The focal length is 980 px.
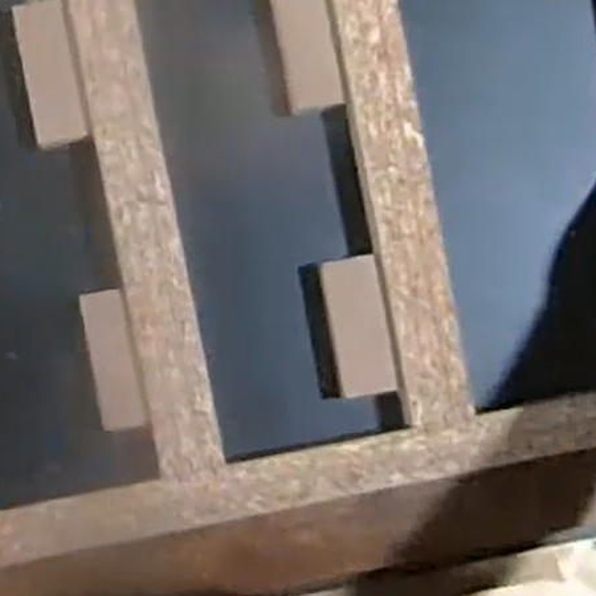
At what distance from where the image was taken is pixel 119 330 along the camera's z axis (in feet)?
1.818

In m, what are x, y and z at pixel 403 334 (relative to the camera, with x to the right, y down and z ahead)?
(0.060, 0.022, 0.573)

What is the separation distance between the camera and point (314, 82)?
1.921 feet

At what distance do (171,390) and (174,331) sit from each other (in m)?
0.033

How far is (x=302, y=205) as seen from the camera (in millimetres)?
593

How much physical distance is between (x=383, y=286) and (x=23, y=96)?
0.237 meters

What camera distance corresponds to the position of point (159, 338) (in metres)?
0.551

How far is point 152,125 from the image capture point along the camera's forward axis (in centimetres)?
56.4

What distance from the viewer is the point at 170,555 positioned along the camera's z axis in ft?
1.821

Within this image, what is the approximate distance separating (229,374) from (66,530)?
136mm

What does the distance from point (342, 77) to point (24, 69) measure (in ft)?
0.601

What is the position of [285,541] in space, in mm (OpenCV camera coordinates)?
(-8, 144, 570)

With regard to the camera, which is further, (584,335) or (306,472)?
(584,335)

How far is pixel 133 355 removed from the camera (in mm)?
553

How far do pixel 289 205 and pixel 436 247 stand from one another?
90mm

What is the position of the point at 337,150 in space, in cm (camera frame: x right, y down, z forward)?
(2.2, -8.7, 58.8)

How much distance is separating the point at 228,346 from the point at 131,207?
0.106 m

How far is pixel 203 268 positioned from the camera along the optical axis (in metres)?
0.595

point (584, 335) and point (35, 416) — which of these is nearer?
point (35, 416)

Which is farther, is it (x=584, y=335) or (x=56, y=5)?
(x=584, y=335)

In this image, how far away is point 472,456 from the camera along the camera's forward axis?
57.1 centimetres
